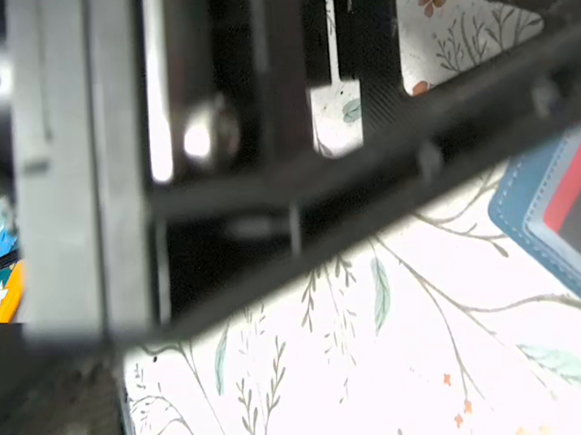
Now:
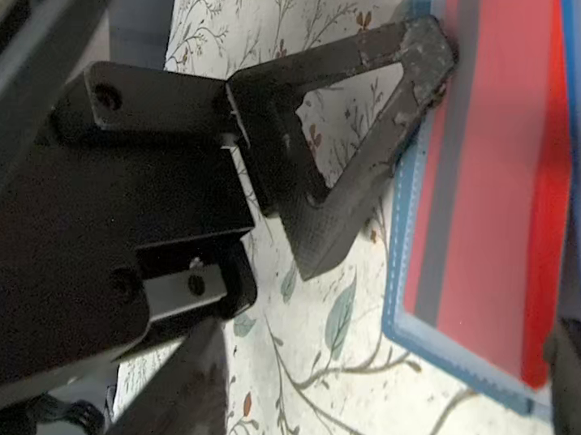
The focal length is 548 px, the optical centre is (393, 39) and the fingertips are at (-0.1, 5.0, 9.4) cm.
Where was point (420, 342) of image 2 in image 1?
[545, 247]
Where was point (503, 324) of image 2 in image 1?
out of view
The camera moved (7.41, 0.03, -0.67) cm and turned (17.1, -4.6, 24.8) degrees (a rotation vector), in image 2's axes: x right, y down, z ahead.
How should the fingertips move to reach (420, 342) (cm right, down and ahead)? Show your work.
Match in image 1: (545, 247)
Lens distortion: small
Without the rotation = (545, 247) rotated by (-17.1, 4.6, -24.8) degrees = (749, 353)
Disparity in x = 749 - 420 = 329 px
Pixels from centre = 749 - 393 = 356 px
Depth = (focal length * move right - pixels from centre * move ahead) / disparity = (548 * 7.41 - 356 * (-0.67)) / 329 = (4060.68 - (-238.52)) / 329 = 4299.2 / 329 = 13.1 cm
Right of the camera ~ 0.7 cm
Down from the camera ~ 6.8 cm
From the fingertips = (right, down, depth) - fingertips = (0.7, 6.8, 13.1) - (-0.1, 5.0, 9.4) = (0.8, 1.8, 3.7) cm
If I closed now, would that point be between the fingertips? no
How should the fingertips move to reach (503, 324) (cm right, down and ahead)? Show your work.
Match in image 1: out of view, so can't triangulate
Depth by eye ~ 10.8 cm
Right of the camera ~ 2.2 cm
Down from the camera ~ 5.3 cm
From the fingertips = (right, down, depth) - fingertips = (2.2, 5.3, 10.8) - (-0.1, 5.0, 9.4) = (2.3, 0.3, 1.4) cm
If I closed now, would that point be between the fingertips? maybe
